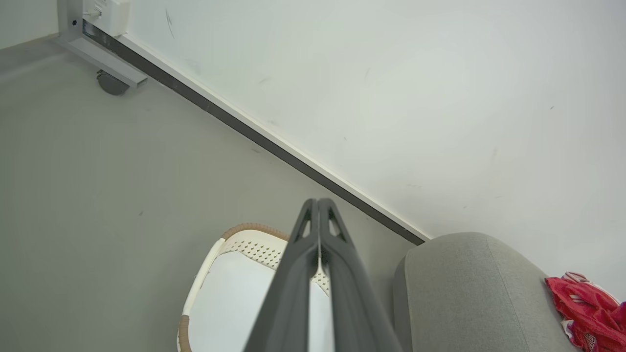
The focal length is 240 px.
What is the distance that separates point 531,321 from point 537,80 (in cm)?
52.5

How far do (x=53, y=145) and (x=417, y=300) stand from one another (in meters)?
0.855

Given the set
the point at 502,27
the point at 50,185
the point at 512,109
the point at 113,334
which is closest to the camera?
the point at 113,334

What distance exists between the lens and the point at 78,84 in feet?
1.740

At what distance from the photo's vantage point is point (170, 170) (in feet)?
1.807

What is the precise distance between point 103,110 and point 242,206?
0.389m

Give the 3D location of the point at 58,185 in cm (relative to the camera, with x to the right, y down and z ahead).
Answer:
(-45.8, -0.2, 40.8)

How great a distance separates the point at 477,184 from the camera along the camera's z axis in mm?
740

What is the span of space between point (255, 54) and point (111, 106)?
1.207ft

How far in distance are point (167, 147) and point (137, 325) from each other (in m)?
0.391

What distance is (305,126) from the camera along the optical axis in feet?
2.317

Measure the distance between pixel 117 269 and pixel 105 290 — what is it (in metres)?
0.035

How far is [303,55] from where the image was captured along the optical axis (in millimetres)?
581

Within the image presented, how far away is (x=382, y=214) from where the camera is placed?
2.911ft

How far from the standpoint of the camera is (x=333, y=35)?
544mm

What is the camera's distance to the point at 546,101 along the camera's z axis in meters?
0.555

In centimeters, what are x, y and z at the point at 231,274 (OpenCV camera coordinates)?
(-15.2, 16.4, 44.2)

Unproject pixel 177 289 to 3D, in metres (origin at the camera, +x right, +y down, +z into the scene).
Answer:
(-0.247, 0.188, 0.428)

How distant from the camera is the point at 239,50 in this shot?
1.957 feet

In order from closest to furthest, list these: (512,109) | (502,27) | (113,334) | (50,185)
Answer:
(113,334) → (50,185) → (502,27) → (512,109)

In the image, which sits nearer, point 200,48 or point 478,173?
point 200,48

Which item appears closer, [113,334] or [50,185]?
[113,334]

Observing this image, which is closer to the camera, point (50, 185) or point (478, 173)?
point (50, 185)
